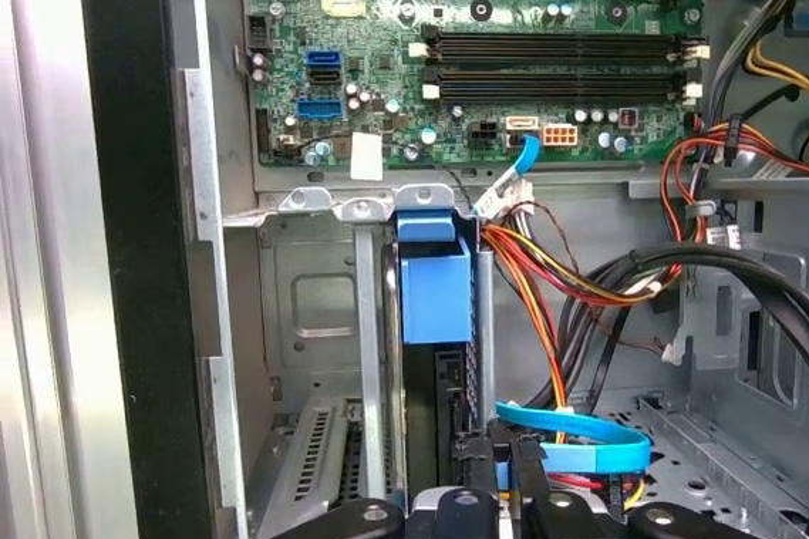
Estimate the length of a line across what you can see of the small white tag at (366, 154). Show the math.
Real size ≈ 2.2 cm
Edges: (366, 132), (366, 179)
Apparent size = 179 − 132 = 47 px
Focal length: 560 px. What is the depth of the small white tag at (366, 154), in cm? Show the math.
Distance = focal length × real size / apparent size = 560 × 2.2 / 47 = 26.2 cm
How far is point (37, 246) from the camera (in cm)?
30.4
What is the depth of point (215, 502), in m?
0.159
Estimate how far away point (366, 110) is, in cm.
30.1
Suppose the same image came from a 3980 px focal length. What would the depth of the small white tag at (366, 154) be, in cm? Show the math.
Distance = focal length × real size / apparent size = 3980 × 2.2 / 47 = 186.3 cm
